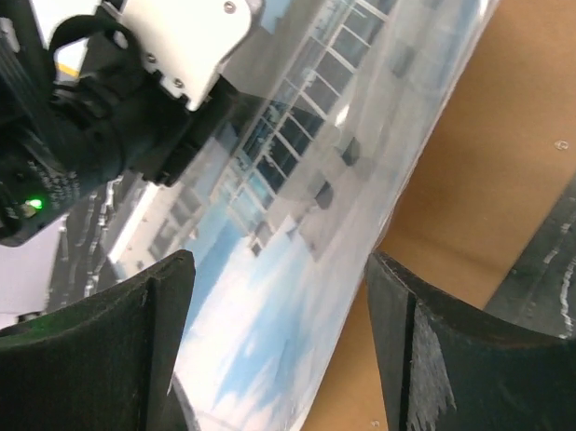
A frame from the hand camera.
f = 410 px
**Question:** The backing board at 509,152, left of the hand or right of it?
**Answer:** Right.

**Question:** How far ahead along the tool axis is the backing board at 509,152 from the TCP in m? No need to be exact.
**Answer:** 0.08 m.

